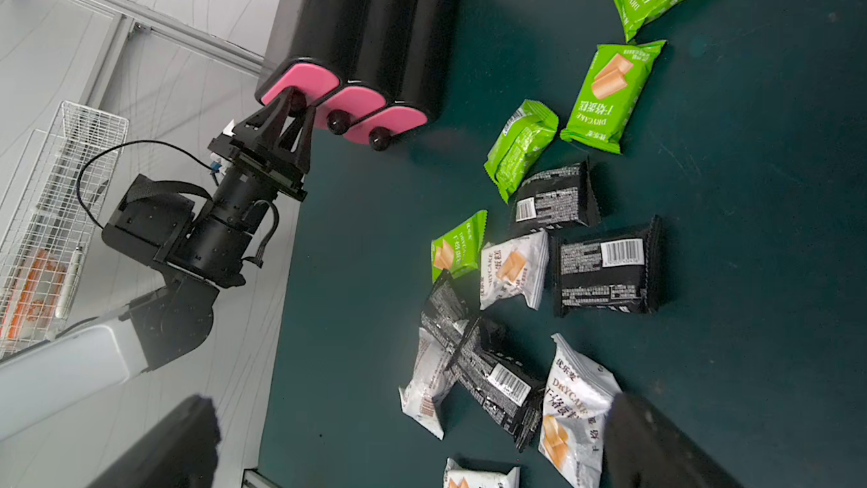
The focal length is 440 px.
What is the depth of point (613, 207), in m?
0.307
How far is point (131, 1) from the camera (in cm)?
89.7
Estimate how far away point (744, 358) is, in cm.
22.3
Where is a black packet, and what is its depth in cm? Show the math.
Location: (607, 270)
Edge pixels: (553, 268), (660, 263)
Apparent size = √((660 - 553)² + (268 - 263)²) = 107 px
Actual size ≈ 7.2 cm
Distance from the camera = focal length · actual size / apparent size = 440 · 7.2 / 107 = 29.6 cm
